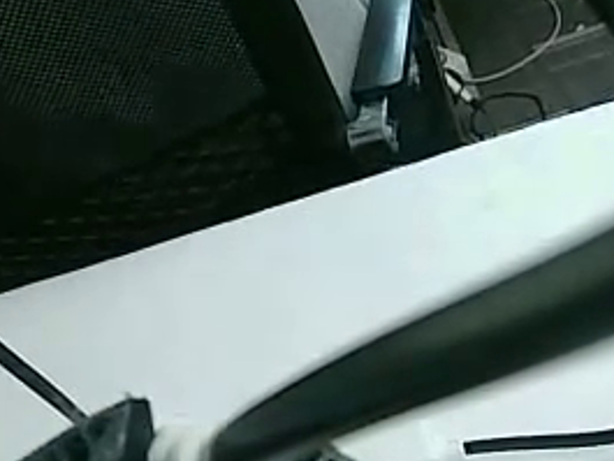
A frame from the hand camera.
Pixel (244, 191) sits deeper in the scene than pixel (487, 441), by 35.4 cm.
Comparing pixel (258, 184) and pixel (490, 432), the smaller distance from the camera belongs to pixel (490, 432).
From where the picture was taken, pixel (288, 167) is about 69.0 cm away.
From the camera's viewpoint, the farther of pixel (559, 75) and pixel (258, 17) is pixel (559, 75).
